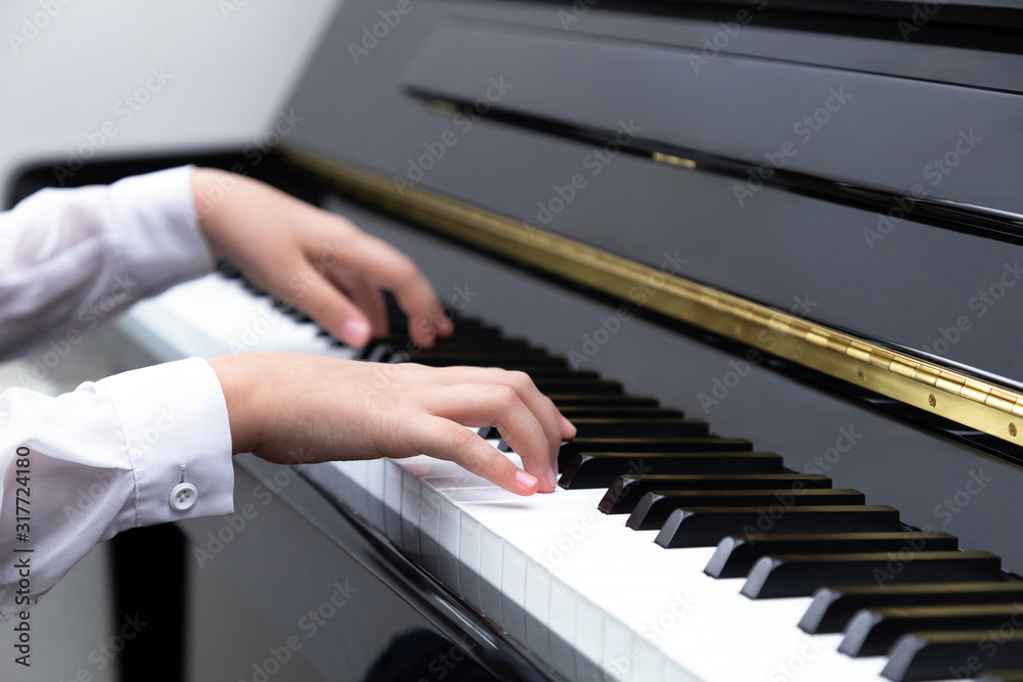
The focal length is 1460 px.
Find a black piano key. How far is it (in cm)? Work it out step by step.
Position in the image: (862, 572)
Endpoints: (746, 580), (999, 563)
Size in pixels = √((999 − 746)² + (580 − 563)²) = 254 px
Real size ≈ 8.4 cm
Distance from the camera = focal length × real size ÷ size in pixels = 1460 × 8.4 ÷ 254 = 48.3 cm
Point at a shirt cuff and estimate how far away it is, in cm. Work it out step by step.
Position in the image: (175, 440)
Endpoints: (163, 364), (187, 517)
Size in pixels = √((187 − 163)² + (517 − 364)²) = 155 px
Real size ≈ 5.9 cm
Distance from the camera = focal length × real size ÷ size in pixels = 1460 × 5.9 ÷ 155 = 55.6 cm
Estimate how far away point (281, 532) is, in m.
0.649
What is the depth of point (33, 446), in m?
0.529
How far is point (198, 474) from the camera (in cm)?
56.5
